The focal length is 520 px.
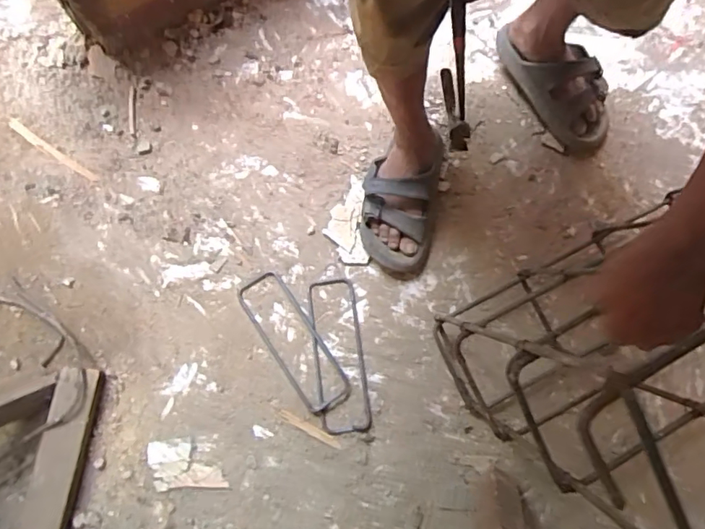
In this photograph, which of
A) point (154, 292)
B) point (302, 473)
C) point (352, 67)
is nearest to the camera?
point (302, 473)

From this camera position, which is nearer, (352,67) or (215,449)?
(215,449)

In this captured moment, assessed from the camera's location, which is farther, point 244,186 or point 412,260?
point 244,186

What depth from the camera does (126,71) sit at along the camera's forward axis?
3.387 ft

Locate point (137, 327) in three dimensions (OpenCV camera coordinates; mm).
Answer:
(-350, 103, 866)

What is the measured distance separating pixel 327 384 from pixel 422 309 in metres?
0.20

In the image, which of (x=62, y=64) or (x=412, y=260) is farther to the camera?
(x=62, y=64)

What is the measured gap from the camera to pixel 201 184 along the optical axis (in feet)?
3.12

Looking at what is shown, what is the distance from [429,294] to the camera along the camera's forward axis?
0.87 meters

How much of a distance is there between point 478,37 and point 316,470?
0.86 metres

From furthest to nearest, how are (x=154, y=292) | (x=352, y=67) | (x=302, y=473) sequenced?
(x=352, y=67) → (x=154, y=292) → (x=302, y=473)

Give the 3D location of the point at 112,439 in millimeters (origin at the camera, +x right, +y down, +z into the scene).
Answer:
(-366, 266, 809)

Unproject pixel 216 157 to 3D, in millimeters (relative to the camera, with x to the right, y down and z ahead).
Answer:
(-249, -195, 968)

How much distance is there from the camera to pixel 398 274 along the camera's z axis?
87.9 centimetres

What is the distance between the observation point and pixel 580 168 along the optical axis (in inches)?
36.91

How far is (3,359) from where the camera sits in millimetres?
849

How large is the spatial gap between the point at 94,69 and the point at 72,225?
32.2cm

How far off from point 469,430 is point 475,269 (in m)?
0.26

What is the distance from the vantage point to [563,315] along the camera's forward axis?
0.84 metres

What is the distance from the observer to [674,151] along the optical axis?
944 millimetres

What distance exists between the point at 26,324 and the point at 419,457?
2.183 ft

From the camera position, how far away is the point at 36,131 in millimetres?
988

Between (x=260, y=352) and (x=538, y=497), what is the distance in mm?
476
